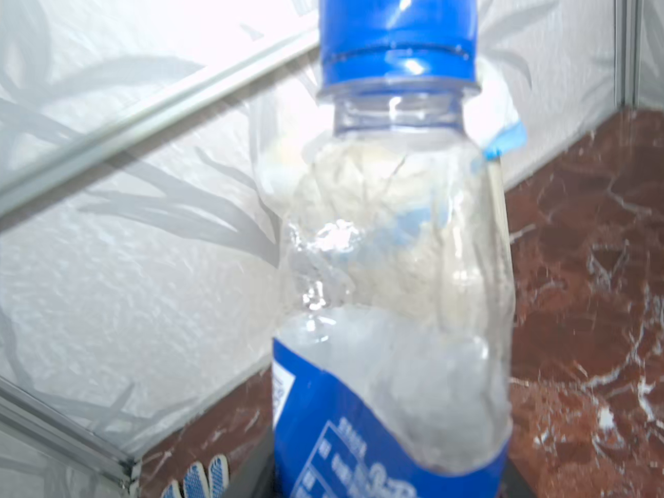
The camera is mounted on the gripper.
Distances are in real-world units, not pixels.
distance from pixel column 185, row 468 to pixel column 603, row 208? Write numbers in words.

seventy-three centimetres

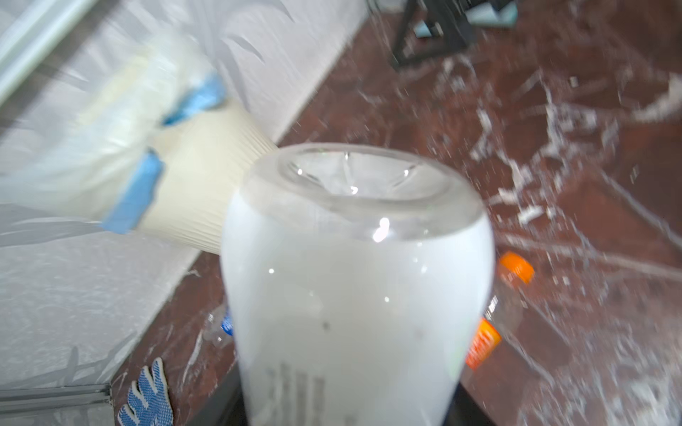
distance from pixel column 535, row 324 to pixel column 59, row 36? Write numbers in words.

seventy-four centimetres

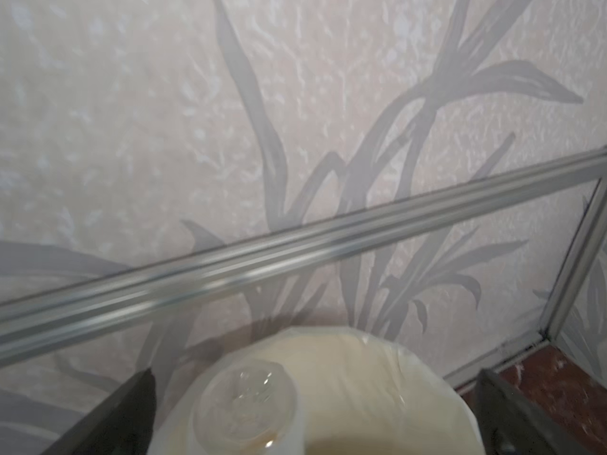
distance from pixel column 428, row 182 to pixel column 447, row 372? Write numbers in words.

forty-three centimetres

